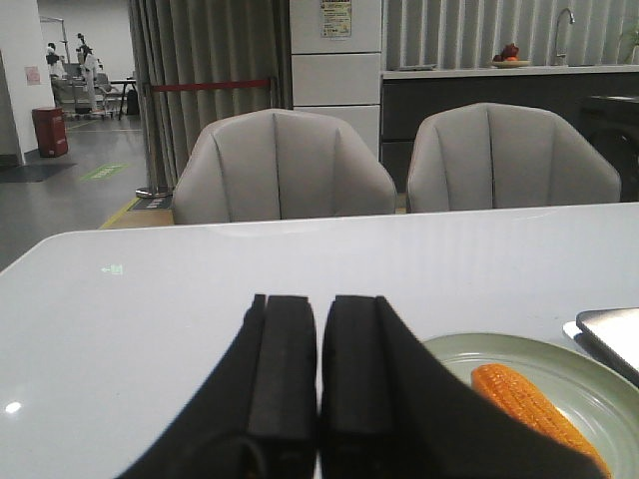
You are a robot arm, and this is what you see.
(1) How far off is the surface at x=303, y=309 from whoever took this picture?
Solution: 106 mm
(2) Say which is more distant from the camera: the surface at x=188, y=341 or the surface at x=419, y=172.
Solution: the surface at x=419, y=172
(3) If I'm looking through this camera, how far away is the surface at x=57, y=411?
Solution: 409 mm
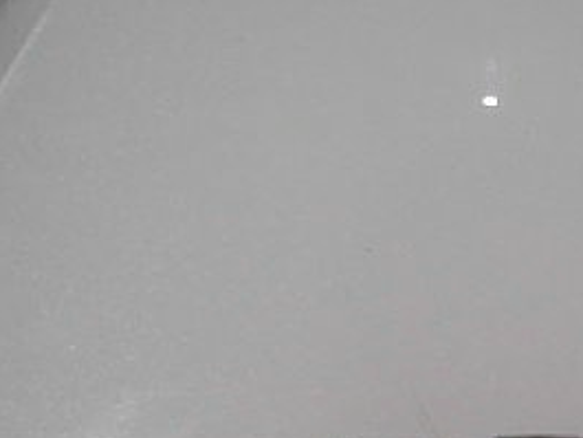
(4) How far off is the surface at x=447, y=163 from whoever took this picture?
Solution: 347 mm
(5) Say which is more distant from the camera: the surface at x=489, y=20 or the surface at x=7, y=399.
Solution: the surface at x=489, y=20
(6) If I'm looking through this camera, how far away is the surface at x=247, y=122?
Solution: 366 mm
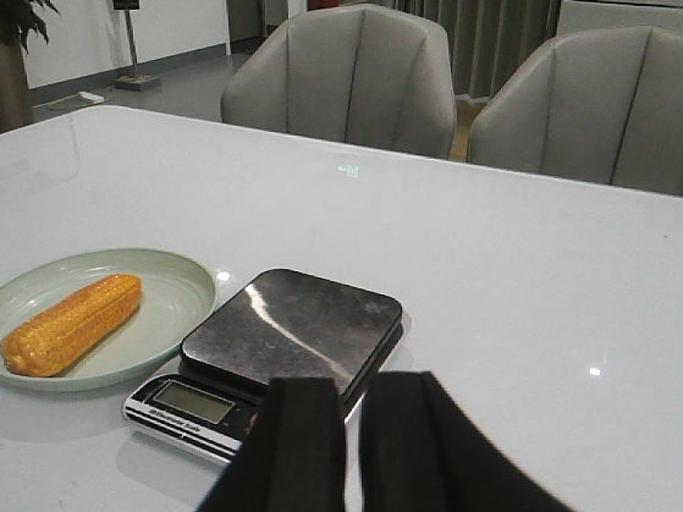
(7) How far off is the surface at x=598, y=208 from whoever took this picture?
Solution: 758 mm
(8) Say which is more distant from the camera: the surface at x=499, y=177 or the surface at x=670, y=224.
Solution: the surface at x=499, y=177
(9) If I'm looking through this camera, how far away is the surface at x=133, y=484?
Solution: 381 mm
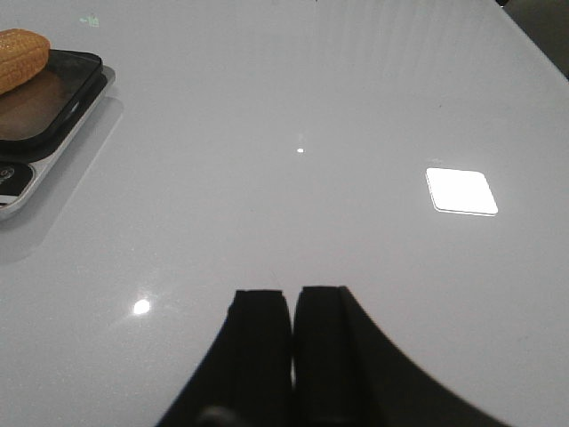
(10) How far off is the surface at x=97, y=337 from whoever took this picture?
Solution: 239 mm
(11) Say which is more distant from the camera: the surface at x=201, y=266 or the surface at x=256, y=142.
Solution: the surface at x=256, y=142
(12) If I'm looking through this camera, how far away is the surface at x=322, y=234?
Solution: 305 mm
